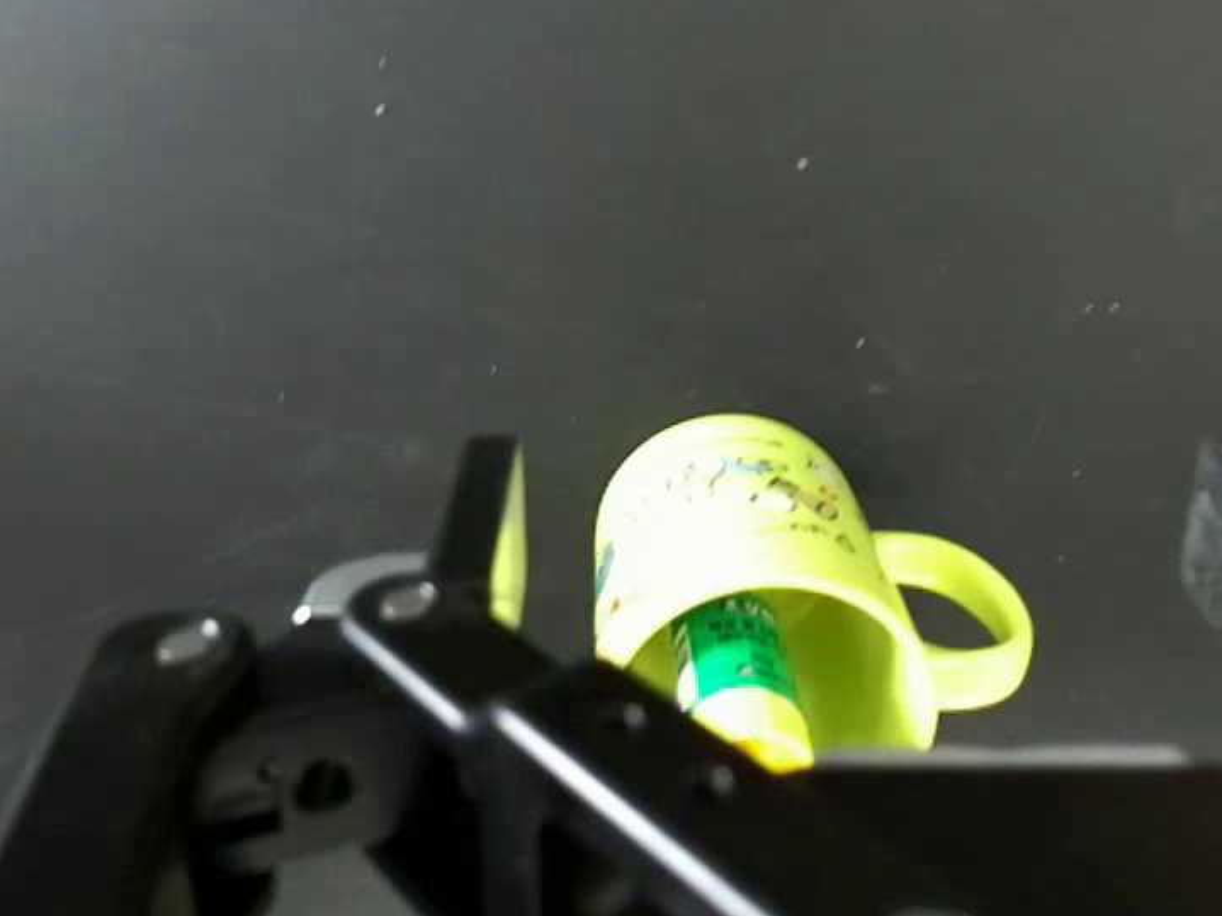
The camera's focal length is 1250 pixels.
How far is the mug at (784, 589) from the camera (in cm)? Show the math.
Physical span ≈ 12.3 cm
Edges: (604, 493), (995, 703)
Span in pixels = √((995 − 604)² + (703 − 493)²) = 444 px
Depth = focal length × physical span / span in pixels = 1250 × 12.3 / 444 = 34.6 cm
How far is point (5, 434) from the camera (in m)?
0.382
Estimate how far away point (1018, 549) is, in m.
0.411
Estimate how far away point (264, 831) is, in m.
0.113
